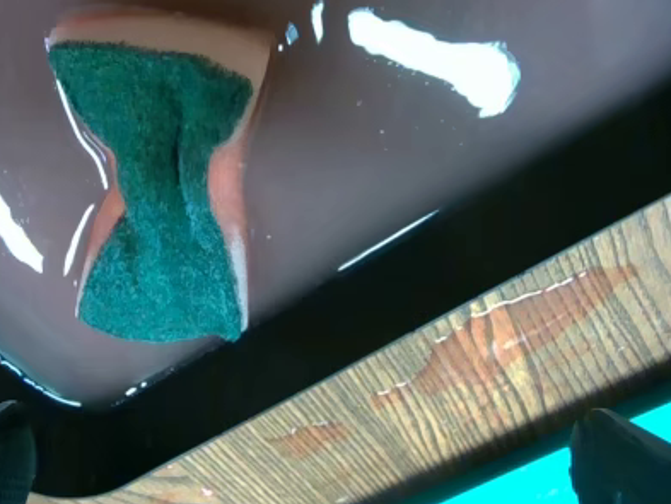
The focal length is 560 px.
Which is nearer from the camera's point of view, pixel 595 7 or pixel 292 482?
pixel 595 7

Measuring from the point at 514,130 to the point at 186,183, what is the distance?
0.104 metres

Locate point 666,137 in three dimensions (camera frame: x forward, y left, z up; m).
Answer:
(0.164, -0.095, 0.033)

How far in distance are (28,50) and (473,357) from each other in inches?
7.80

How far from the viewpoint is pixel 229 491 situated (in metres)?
0.267

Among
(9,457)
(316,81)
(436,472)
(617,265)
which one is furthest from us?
(436,472)

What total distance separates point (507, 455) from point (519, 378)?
5.4cm

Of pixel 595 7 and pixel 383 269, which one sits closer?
pixel 595 7

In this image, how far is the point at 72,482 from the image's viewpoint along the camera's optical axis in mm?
187

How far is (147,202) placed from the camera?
0.134 m

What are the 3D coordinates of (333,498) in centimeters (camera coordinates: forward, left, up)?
(28.3, 0.1, -12.4)

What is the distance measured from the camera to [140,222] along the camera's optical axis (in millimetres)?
137

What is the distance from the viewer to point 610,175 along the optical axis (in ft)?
0.543

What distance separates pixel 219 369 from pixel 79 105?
108mm

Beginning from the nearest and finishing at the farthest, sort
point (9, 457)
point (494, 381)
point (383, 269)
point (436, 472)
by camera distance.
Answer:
point (9, 457), point (383, 269), point (494, 381), point (436, 472)

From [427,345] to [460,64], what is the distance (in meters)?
0.117

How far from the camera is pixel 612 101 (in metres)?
0.174

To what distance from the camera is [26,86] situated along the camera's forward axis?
0.472 ft

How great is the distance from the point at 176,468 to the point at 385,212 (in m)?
0.158

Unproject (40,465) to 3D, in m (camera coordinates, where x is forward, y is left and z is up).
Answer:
(0.186, 0.102, -0.073)

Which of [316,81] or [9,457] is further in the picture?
[316,81]

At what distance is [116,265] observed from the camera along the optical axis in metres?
0.143

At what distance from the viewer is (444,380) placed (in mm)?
246
